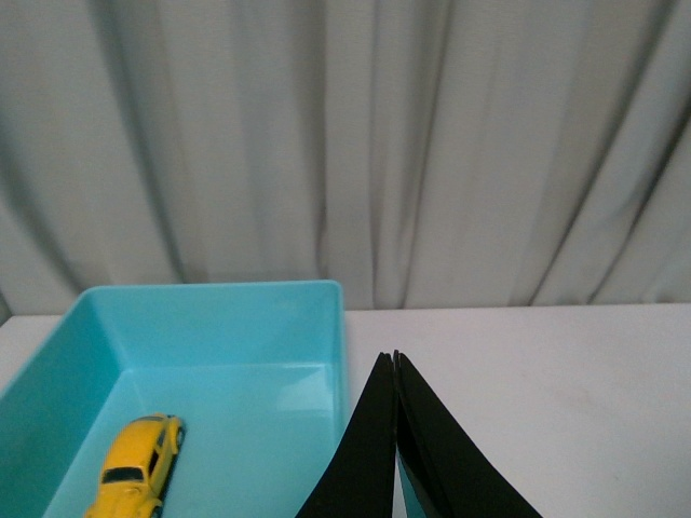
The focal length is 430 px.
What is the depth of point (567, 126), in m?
0.411
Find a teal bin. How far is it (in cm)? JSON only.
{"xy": [243, 360], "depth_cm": 44.7}
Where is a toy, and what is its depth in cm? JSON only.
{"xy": [135, 469], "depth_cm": 30.8}
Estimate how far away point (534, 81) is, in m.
0.371
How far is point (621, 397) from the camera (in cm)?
42.4
